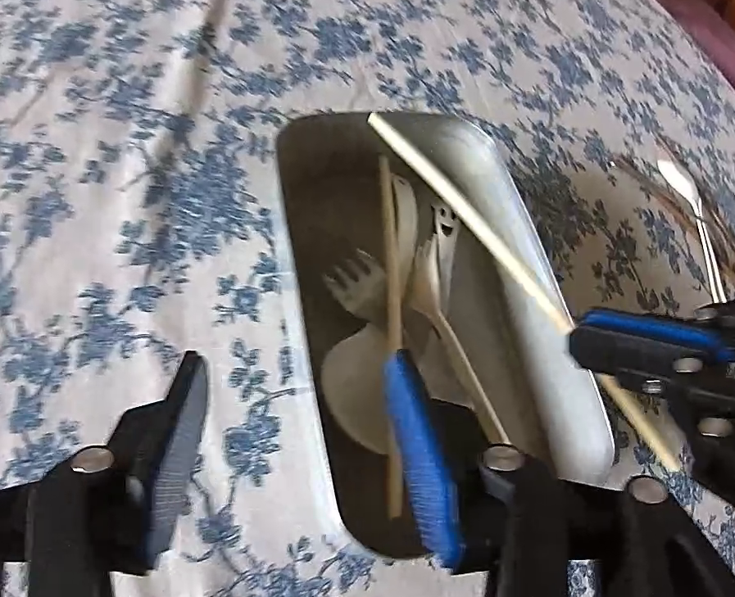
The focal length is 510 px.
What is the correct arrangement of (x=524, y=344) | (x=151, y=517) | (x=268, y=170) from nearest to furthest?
(x=151, y=517)
(x=524, y=344)
(x=268, y=170)

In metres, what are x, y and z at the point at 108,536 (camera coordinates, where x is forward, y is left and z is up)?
(0.069, 0.041, -0.041)

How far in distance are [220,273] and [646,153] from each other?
373mm

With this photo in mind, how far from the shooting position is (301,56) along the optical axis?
35.1cm

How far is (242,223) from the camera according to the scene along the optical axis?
269mm

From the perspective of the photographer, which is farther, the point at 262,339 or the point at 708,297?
the point at 708,297

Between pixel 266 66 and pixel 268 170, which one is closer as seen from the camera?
pixel 268 170

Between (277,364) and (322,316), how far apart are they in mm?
33

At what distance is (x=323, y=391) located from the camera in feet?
0.66

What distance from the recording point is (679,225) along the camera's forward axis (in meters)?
0.35

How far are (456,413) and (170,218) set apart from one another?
21.2cm

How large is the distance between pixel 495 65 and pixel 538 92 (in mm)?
45

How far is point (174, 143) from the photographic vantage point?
0.937 feet

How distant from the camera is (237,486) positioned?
0.21m

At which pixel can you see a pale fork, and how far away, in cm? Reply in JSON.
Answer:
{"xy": [356, 285], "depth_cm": 24.2}

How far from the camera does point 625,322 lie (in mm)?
163

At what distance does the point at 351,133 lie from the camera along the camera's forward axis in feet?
0.85

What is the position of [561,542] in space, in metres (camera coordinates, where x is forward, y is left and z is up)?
(0.067, -0.031, -0.038)
